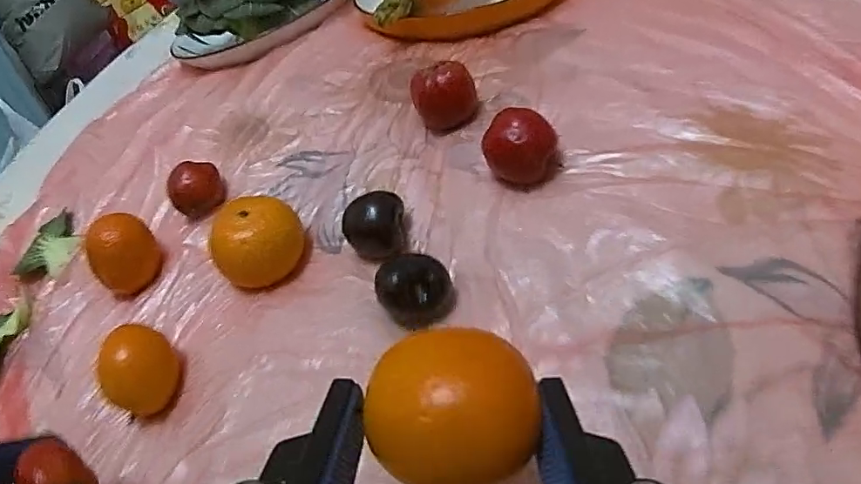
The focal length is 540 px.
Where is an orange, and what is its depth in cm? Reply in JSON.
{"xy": [453, 398], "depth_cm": 9.7}
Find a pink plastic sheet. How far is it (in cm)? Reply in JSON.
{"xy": [734, 118], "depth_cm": 22.7}
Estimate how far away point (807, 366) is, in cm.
15.3
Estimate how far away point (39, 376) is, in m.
0.231
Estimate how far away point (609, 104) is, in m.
0.253
